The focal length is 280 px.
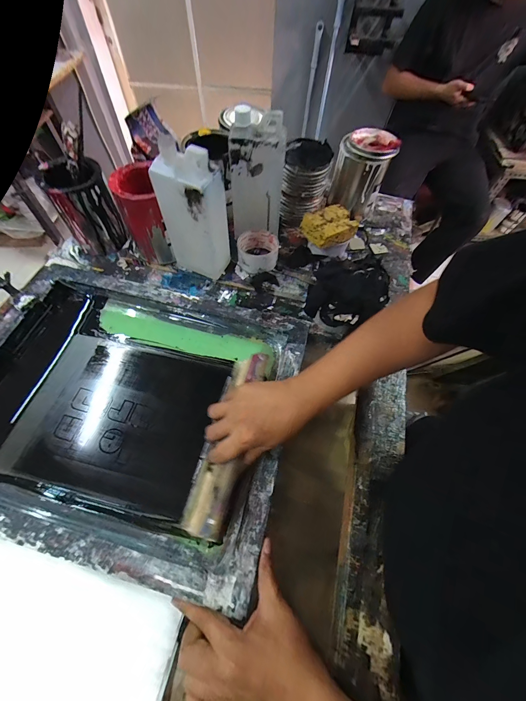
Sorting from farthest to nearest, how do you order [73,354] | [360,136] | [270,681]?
1. [360,136]
2. [73,354]
3. [270,681]

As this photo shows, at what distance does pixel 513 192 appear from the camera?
1.53 meters

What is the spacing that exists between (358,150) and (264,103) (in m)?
1.48

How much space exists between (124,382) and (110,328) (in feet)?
0.38

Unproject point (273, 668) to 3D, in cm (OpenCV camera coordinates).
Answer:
(1.1, 31.1, 27.6)

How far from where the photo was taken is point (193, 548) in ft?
1.19

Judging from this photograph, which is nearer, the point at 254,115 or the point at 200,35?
the point at 254,115

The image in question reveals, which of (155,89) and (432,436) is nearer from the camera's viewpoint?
(432,436)

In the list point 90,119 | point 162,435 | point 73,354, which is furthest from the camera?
point 90,119

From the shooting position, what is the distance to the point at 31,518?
0.35 meters

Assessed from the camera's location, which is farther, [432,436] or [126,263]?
[126,263]

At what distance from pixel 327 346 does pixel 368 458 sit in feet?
0.66

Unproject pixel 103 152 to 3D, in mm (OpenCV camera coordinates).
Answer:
(-1024, -1275, 1811)

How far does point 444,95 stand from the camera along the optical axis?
1.19 meters

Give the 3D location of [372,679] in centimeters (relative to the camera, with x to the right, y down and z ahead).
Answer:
(12.2, 36.7, 31.4)

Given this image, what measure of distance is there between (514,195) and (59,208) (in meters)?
2.13

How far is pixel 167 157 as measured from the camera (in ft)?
1.30

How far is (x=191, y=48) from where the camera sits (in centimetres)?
153.5

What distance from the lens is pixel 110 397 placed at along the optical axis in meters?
0.45

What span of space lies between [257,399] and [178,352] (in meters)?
0.21

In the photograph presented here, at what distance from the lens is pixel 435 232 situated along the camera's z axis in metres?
1.67

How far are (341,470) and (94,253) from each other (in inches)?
26.58

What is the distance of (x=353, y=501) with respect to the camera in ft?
1.32
